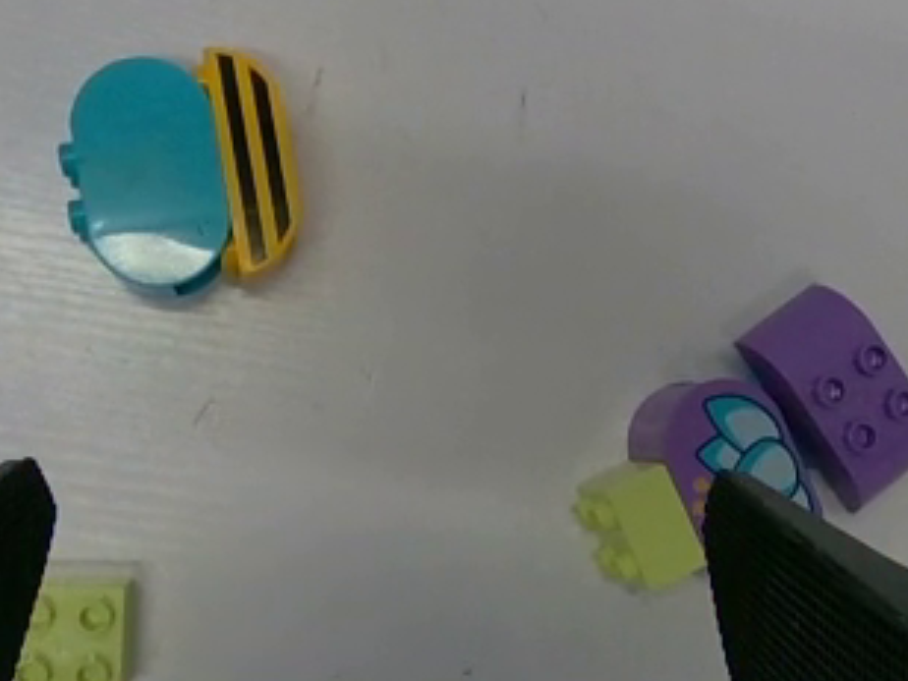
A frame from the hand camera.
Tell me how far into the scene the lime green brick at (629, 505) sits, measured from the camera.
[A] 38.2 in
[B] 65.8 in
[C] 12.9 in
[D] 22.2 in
[C]
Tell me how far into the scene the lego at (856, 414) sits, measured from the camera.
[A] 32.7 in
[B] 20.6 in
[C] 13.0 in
[C]
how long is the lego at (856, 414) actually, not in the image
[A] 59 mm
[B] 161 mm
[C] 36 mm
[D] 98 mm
[A]
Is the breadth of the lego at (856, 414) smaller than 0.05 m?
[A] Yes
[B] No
[A]
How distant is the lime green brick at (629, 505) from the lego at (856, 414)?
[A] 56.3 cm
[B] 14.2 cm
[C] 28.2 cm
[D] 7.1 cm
[D]
